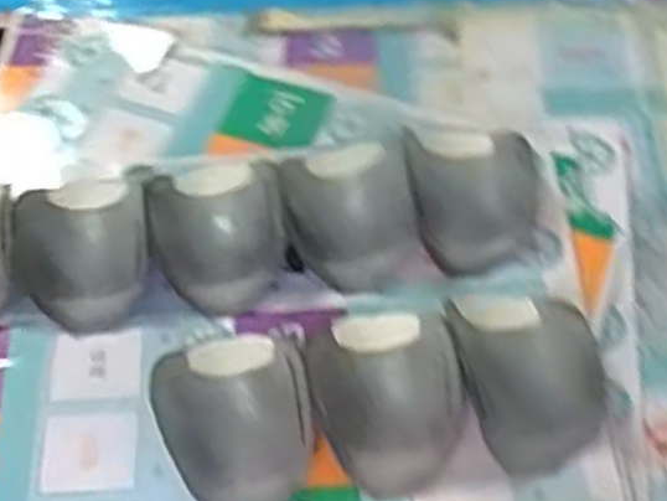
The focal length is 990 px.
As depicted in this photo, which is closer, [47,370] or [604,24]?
[47,370]

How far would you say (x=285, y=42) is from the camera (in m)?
0.95

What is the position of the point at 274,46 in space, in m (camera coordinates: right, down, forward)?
(-0.057, -0.194, 0.949)

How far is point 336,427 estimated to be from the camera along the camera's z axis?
69.3cm

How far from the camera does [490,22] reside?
3.108ft

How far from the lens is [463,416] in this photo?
0.69 metres

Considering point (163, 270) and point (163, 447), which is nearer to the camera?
point (163, 447)

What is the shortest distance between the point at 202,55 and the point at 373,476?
445 millimetres

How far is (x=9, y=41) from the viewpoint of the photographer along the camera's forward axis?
0.98 meters

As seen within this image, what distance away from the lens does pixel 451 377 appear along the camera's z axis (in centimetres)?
68.6

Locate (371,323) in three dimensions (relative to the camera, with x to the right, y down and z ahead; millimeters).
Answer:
(28, 55, 749)

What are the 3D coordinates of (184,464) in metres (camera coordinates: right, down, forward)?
(-0.106, 0.151, 0.691)

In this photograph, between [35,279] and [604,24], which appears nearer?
[35,279]

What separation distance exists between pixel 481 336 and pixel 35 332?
1.121ft

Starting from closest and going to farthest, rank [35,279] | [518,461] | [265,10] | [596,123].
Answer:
[518,461] < [35,279] < [596,123] < [265,10]

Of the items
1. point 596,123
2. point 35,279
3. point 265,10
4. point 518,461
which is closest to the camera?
point 518,461

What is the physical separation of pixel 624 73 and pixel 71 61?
0.52m

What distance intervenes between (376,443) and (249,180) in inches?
10.10

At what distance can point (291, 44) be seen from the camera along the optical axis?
0.95 metres

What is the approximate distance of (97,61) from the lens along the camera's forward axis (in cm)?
93.7

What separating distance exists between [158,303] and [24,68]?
32.5cm

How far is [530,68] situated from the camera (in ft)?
3.04

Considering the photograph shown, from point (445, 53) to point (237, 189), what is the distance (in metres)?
0.24
